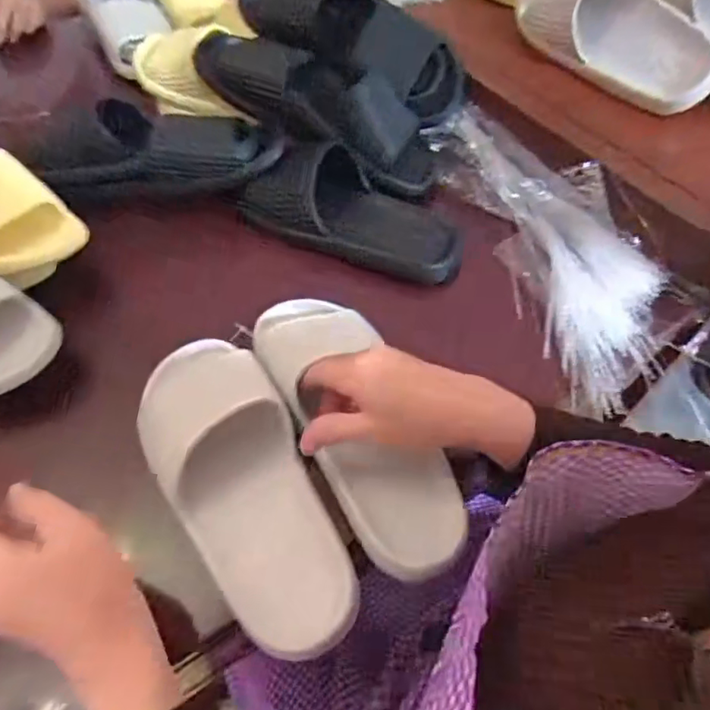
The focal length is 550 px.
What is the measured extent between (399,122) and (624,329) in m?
0.342

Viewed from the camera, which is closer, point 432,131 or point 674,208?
point 674,208

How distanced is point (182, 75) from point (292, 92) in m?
0.179

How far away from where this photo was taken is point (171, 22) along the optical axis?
33.60 inches

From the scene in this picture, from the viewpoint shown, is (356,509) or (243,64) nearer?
(356,509)

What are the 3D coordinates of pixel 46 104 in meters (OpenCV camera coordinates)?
(-0.537, -0.436, 0.956)

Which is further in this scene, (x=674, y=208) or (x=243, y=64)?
(x=243, y=64)

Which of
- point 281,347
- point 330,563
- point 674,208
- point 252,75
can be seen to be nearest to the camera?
point 330,563

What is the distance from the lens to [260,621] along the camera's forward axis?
356 millimetres

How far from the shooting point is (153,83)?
2.287 feet

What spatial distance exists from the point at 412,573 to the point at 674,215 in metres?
0.441

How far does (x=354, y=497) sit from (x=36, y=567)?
203 mm

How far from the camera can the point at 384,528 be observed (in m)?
0.393

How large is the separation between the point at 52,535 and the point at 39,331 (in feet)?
0.776

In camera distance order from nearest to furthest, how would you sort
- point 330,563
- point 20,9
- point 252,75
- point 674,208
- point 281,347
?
point 330,563 < point 281,347 < point 674,208 < point 252,75 < point 20,9

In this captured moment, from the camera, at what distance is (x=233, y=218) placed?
1.953ft

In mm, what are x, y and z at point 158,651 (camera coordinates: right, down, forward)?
(-104, 157, 292)

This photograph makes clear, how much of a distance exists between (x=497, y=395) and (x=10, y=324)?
398mm

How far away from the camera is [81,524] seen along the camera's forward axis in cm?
30.6

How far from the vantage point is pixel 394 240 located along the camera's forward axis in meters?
0.607

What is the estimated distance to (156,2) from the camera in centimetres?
84.8

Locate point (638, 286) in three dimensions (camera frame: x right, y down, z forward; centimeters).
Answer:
(27.7, -6.7, 53.8)

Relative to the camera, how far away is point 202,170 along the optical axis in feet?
1.923
